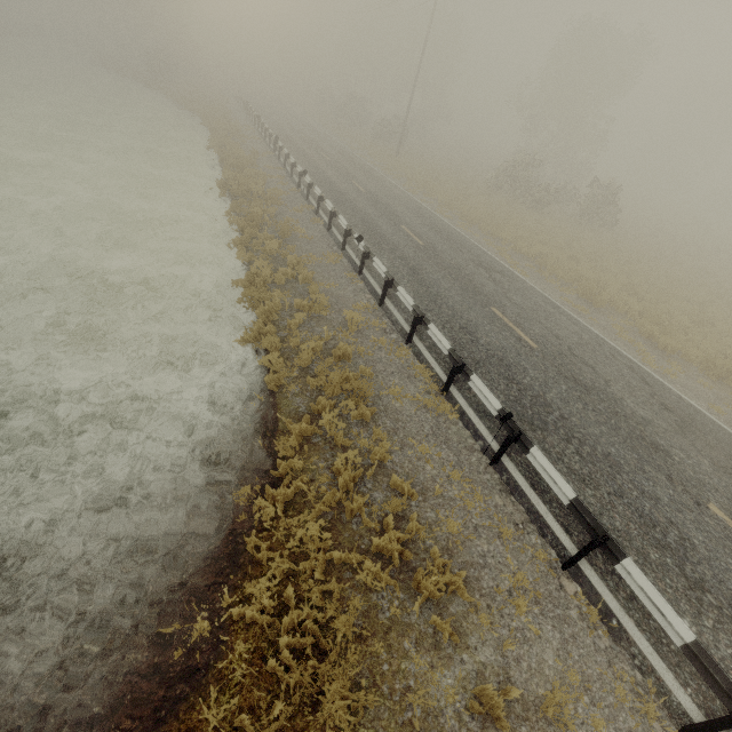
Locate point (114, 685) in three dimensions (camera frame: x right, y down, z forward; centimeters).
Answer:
(-278, 354, 405)

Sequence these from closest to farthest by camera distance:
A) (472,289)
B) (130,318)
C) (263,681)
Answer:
(263,681), (130,318), (472,289)

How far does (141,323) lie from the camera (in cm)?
938

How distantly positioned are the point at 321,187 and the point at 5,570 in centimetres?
2004

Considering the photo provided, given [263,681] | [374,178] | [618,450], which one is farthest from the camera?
[374,178]

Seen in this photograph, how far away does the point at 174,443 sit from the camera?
6.69 metres

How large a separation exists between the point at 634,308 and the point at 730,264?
17251 millimetres

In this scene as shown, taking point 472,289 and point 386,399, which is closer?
point 386,399

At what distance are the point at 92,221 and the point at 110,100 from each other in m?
27.7

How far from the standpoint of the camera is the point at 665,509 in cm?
694

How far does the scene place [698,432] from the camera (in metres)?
9.17

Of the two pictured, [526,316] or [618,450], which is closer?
[618,450]

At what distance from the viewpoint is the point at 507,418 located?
6551 millimetres

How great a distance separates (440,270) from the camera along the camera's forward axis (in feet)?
46.0

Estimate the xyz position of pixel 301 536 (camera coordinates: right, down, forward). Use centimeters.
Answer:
(-100, 264, 564)

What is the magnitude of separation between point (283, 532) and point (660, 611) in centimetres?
523

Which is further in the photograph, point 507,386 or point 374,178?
point 374,178

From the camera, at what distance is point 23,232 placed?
1173 centimetres
